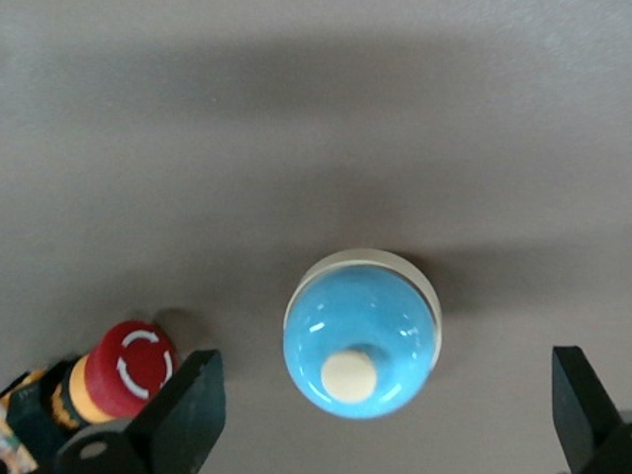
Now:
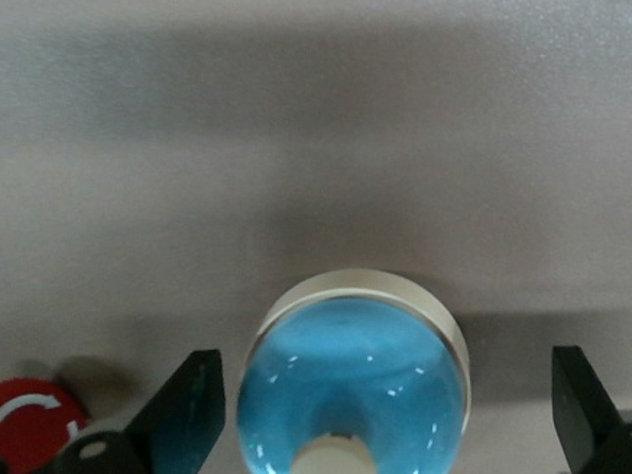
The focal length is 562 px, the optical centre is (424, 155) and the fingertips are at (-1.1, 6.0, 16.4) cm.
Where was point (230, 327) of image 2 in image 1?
[277, 284]
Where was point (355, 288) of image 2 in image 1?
[362, 258]
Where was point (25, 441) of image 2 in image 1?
[141, 362]
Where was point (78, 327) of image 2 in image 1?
[168, 286]
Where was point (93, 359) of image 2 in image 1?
[178, 309]
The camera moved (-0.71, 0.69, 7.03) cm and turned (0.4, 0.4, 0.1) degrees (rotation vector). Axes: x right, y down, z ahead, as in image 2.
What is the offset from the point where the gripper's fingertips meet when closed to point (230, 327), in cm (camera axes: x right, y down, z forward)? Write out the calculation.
Match in image 1: (277, 284)
Lens distortion: small
Without the rotation = (277, 284) rotated by (-0.4, -0.4, -0.1) degrees = (273, 289)
Shift in x = 273 - 230 = 43 px
Pixels from centre = 273 - 424 = -151 px
Depth = (focal length × move right - pixels from centre × move ahead) / shift = (562 × (-0.71) - (-151) × 7.03) / 43 = (-399.02 - (-1061.53)) / 43 = 662.51 / 43 = 15.4 cm
Right of the camera = (x - centre x) × depth / focal length = (230 - 424) × 15.4 / 562 = -5.3 cm
Down from the camera = (y - centre y) × depth / focal length = (327 - 155) × 15.4 / 562 = 4.7 cm
From the fingertips = (right, down, depth) - fingertips = (-5.3, 4.7, 15.4) - (-1.1, 6.0, 16.4) = (-4.2, -1.3, -1.0) cm
Between the fingers? maybe
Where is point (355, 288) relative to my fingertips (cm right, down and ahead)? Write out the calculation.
Match in image 1: (362, 258)
Lens distortion: small
Without the rotation = (362, 258) rotated by (-0.4, -0.4, -0.1) degrees = (358, 262)
Shift in y = 262 - 288 = -26 px
Pixels from centre = 262 - 155 = 107 px
Depth = (focal length × move down - pixels from centre × move ahead) / shift = (562 × 0.69 - 107 × 7.03) / (-26) = (387.78 - 752.21) / (-26) = -364.43 / (-26) = 14.0 cm
Right of the camera = (x - centre x) × depth / focal length = (355 - 424) × 14.0 / 562 = -1.7 cm
Down from the camera = (y - centre y) × depth / focal length = (288 - 155) × 14.0 / 562 = 3.3 cm
From the fingertips = (right, down, depth) - fingertips = (-1.7, 3.3, 14.0) - (-1.1, 6.0, 16.4) = (-0.6, -2.7, -2.4) cm
Between the fingers? no
